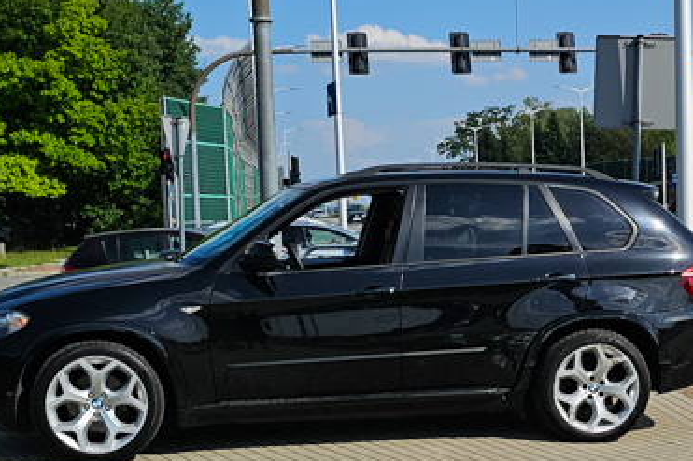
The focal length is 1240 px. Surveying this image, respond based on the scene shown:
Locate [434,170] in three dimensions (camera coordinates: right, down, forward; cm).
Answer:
(58, -39, 815)

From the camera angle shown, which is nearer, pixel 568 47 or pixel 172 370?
pixel 172 370

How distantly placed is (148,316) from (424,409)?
1764 millimetres

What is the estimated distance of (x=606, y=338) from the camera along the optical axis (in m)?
7.70

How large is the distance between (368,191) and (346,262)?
0.47 meters

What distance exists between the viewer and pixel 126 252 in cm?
2034

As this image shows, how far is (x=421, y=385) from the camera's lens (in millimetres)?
7672

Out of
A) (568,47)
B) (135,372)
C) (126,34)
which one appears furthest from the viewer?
(126,34)

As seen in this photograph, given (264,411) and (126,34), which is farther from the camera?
(126,34)

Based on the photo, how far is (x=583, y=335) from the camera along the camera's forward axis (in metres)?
7.70

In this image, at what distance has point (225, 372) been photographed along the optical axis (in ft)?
24.7

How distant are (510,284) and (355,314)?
39.0 inches

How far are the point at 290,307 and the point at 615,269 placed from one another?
208 centimetres

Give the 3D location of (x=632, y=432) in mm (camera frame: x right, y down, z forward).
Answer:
(1876, 1329, 7999)

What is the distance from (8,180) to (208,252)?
1783 inches

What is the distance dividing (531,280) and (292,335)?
1524 mm

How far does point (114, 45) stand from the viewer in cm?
6073

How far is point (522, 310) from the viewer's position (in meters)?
7.69

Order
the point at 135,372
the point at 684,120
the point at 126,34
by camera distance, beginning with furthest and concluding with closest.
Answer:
the point at 126,34, the point at 684,120, the point at 135,372

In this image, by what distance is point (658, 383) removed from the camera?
25.8 ft

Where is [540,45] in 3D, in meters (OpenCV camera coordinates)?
(5.40, -5.15, 34.32)

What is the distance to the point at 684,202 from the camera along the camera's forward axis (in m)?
12.4

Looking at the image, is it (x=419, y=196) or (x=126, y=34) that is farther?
(x=126, y=34)
